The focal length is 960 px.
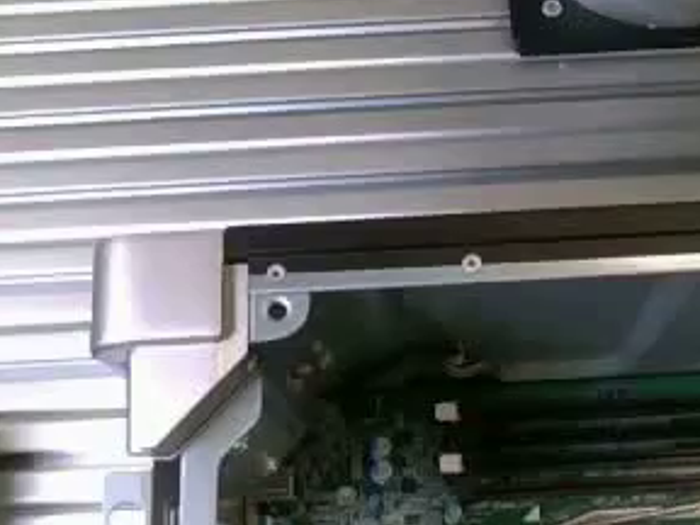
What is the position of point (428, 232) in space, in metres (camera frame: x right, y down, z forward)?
(0.021, -0.008, 0.253)

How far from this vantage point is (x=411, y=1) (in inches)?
18.86

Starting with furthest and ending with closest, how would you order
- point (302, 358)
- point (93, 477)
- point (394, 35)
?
1. point (394, 35)
2. point (93, 477)
3. point (302, 358)

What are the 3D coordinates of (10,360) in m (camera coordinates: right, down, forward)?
(-0.146, 0.044, 0.427)

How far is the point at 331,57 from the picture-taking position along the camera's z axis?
0.472m

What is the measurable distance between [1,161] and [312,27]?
15.9 cm

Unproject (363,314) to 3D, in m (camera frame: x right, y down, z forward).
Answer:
(0.004, 0.016, 0.288)

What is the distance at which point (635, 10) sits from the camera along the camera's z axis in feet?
1.470

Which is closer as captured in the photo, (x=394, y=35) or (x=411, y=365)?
(x=411, y=365)

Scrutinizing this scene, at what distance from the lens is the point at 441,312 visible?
313 millimetres

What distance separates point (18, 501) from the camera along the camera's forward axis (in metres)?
0.404

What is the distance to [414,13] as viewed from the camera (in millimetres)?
476

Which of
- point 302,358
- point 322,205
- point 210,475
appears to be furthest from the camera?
point 322,205

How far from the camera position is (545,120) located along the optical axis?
0.447 m

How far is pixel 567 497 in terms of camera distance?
36.3cm

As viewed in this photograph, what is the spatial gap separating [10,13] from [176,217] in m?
0.149

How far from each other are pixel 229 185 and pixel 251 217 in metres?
0.021

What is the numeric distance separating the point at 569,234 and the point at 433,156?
0.200 m

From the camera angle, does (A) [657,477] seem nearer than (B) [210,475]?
No

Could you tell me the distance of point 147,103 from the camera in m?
0.472

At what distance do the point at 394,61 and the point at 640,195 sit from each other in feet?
0.437

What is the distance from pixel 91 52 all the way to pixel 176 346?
280mm

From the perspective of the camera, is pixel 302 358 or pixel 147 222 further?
pixel 147 222
